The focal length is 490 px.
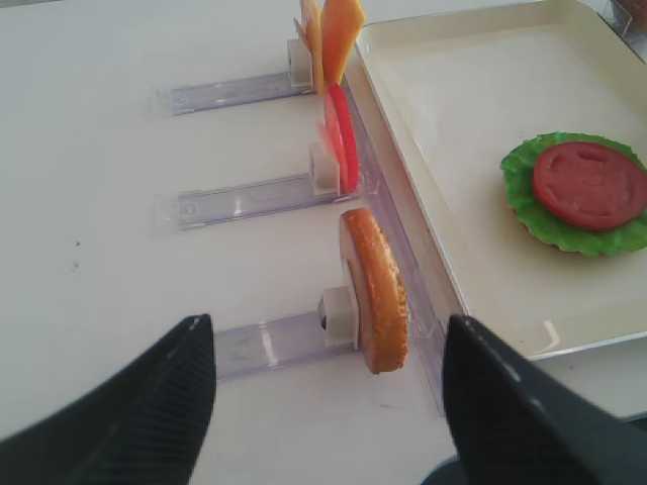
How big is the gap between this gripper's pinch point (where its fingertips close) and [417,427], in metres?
0.210

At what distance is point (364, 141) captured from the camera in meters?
0.439

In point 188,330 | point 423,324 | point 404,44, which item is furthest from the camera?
point 404,44

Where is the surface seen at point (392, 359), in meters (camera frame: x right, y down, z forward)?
(0.036, 0.074, 0.263)

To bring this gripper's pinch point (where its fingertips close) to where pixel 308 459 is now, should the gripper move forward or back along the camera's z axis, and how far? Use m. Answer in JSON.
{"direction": "forward", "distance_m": 0.169}

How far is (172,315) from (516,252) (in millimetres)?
253

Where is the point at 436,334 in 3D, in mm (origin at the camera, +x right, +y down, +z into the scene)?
(74, 76, 330)

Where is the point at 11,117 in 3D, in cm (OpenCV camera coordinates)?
(-29.4, -9.6, 46.9)

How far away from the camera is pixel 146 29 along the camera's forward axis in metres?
0.550

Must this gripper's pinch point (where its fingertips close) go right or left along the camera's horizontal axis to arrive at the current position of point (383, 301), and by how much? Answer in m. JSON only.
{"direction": "right", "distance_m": 0.028}

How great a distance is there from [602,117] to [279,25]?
0.337 meters

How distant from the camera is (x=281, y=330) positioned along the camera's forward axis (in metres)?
0.336

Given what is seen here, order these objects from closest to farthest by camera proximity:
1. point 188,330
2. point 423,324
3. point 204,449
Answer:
point 188,330 < point 204,449 < point 423,324

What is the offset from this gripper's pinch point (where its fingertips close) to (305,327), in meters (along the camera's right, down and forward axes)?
(-0.014, 0.045, 0.216)

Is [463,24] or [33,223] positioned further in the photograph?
[463,24]

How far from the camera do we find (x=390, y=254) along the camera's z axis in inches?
10.17

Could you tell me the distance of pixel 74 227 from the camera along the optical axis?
392 mm

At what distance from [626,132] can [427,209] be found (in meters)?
0.197

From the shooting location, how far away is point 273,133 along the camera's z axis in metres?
0.450

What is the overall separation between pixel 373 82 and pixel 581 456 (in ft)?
1.394

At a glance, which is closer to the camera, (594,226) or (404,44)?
(594,226)

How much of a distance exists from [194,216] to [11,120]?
22.0 centimetres

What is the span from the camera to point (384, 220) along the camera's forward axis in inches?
15.29

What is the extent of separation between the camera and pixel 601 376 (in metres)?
0.316

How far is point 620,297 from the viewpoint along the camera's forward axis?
1.134 ft

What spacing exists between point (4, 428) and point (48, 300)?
87 mm

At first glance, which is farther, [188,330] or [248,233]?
[248,233]
